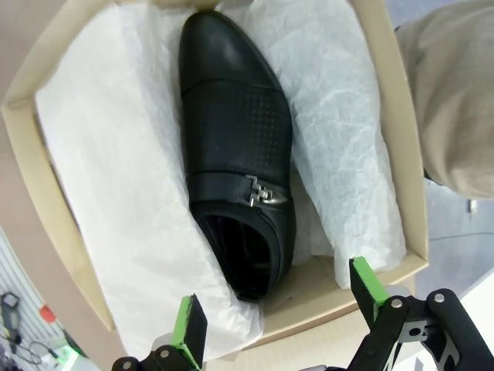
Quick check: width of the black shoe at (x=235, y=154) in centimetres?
~8.9 centimeters.
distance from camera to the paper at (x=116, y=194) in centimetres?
~24.1 centimeters.
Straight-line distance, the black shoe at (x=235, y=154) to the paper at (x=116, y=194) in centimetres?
~12.0 centimeters.
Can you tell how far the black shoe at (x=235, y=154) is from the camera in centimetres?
~21.3 centimeters.
